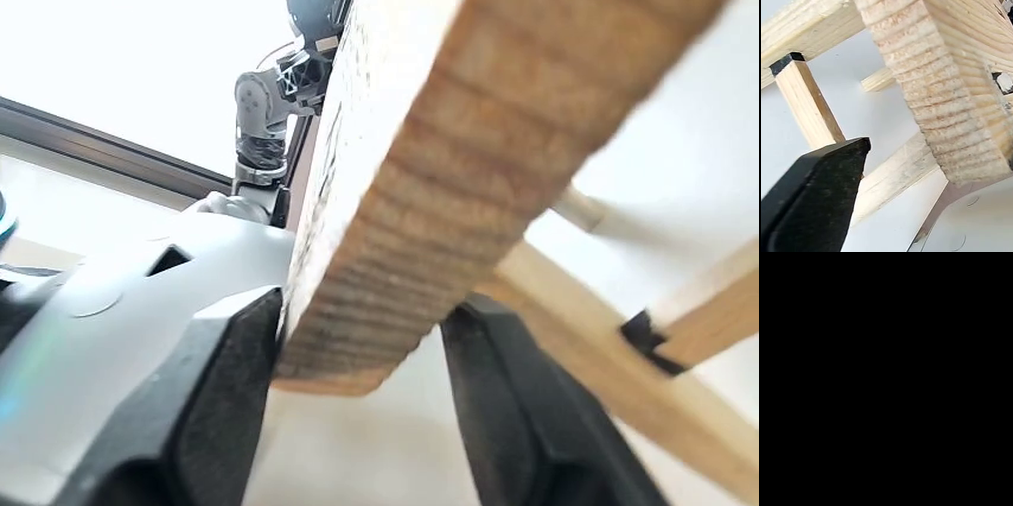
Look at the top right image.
depth at pixel (909, 52) = 83 mm
pixel (985, 126) ↔ pixel (980, 148) distance = 8 mm
the crossbar at (764, 52) z-depth = 170 mm
sensor-to-pixel (980, 33) distance = 121 mm
